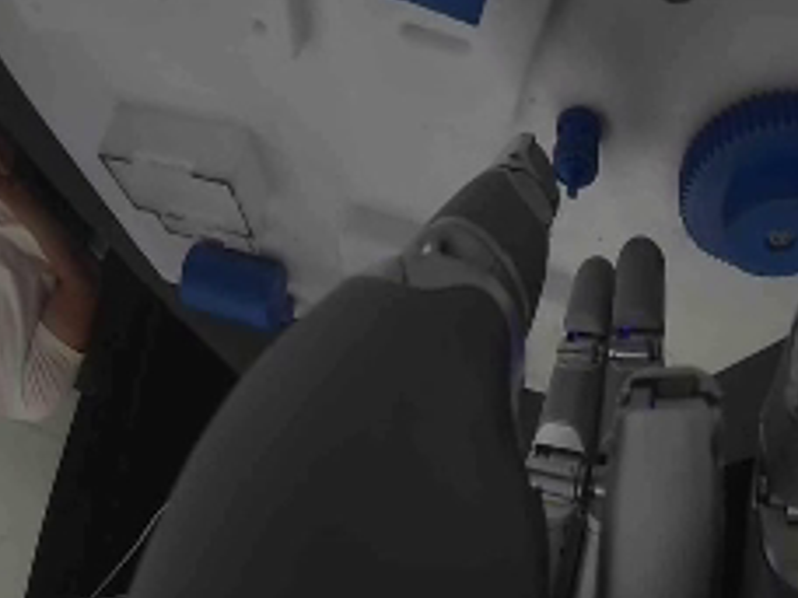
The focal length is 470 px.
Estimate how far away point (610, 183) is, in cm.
15.5
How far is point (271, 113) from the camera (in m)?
0.157
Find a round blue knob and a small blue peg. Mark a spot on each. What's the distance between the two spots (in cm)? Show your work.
Round blue knob: pixel (771, 180), depth ~ 11.1 cm
Small blue peg: pixel (575, 148), depth ~ 12.9 cm
Offset across the image ~ 5.4 cm
Depth offset = 12.9 - 11.1 = 1.8 cm
Straight-line distance = sqrt(offset across the image**2 + depth offset**2) = sqrt(5.4**2 + 1.8**2) = 5.7 cm
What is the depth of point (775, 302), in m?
0.182
